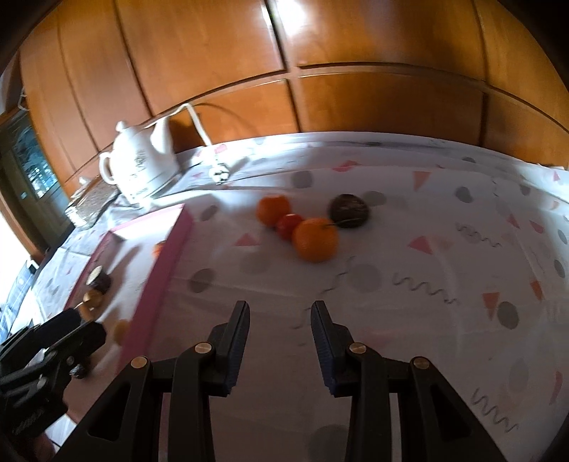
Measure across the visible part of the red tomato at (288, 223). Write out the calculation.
Physical size ≈ 2.8 cm
Opposite edges: (281, 237), (295, 213)
Size in the image = √((295 − 281)² + (237 − 213)²) = 28 px
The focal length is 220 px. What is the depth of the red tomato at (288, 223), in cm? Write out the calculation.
Distance = focal length × physical size ÷ size in the image = 220 × 2.8 ÷ 28 = 22.0 cm
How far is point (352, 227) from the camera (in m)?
0.222
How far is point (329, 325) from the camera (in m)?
0.093
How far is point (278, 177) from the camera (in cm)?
29.9
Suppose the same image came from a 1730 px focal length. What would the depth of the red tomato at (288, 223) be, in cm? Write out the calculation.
Distance = focal length × physical size ÷ size in the image = 1730 × 2.8 ÷ 28 = 173.0 cm
